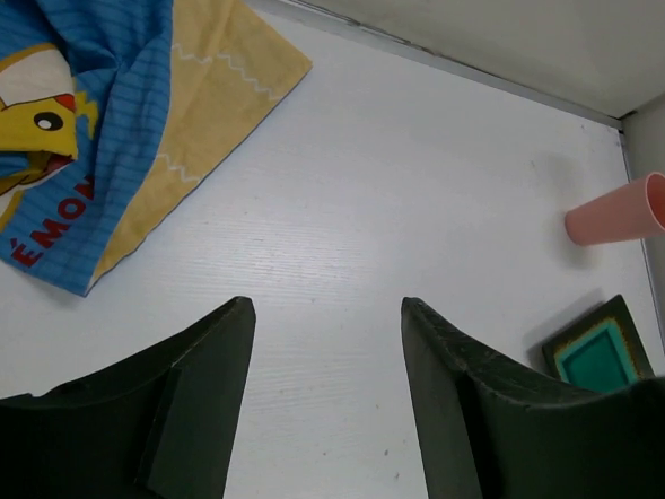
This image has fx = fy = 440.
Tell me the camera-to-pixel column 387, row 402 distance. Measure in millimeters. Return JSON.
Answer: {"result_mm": 461}
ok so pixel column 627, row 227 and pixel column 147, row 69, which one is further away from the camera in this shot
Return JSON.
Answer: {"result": "pixel column 627, row 227"}
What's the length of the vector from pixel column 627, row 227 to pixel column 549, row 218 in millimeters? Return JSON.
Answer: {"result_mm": 103}
